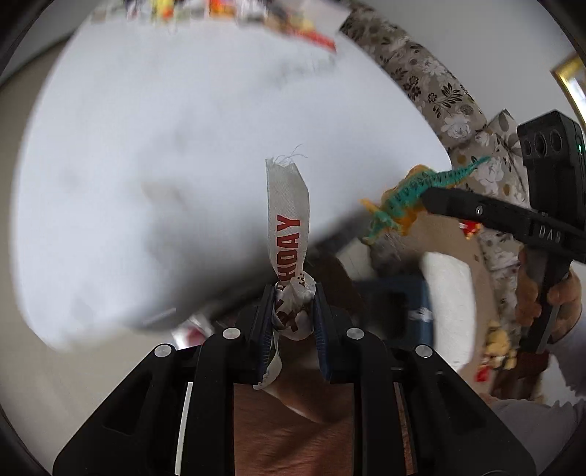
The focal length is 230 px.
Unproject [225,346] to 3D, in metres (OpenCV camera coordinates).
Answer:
(-0.023, 0.036, 0.066)

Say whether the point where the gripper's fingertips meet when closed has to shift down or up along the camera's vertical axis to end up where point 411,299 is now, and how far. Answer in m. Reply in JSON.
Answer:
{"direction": "down", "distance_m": 0.183}

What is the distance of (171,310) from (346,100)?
379 mm

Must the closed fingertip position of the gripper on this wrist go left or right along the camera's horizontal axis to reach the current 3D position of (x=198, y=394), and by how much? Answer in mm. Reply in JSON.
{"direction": "left", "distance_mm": 25}

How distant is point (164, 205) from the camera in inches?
6.43

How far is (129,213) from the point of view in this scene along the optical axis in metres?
0.15

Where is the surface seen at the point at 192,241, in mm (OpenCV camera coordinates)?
(-81, 3, 164)

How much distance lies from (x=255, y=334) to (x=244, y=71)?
33.5 cm

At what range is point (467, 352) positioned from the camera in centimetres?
56.3

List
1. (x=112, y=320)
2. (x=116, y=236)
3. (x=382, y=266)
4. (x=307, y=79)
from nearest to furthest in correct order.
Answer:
(x=112, y=320), (x=116, y=236), (x=307, y=79), (x=382, y=266)

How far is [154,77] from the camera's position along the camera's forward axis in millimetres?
196

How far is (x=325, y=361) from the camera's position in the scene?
0.213 feet

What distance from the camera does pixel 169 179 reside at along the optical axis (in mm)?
171

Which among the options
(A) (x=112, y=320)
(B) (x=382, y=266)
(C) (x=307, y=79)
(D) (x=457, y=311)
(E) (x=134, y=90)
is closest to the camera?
(A) (x=112, y=320)

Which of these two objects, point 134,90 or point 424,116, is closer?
point 134,90

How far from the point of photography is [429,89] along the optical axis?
100.9cm

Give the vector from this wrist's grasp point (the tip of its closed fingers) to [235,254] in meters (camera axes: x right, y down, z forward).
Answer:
(-0.047, -0.021, 0.044)

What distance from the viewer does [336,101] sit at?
1.005 ft

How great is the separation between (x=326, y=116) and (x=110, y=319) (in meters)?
0.34

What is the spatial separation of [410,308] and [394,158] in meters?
0.58

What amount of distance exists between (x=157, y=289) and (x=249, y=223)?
9.4 centimetres

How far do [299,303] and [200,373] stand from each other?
0.193 feet

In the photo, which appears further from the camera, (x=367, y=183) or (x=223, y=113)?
(x=367, y=183)

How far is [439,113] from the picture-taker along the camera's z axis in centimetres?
104.2

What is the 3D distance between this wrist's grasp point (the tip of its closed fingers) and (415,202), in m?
0.10

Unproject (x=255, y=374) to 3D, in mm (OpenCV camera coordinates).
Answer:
(-13, 44, 62)
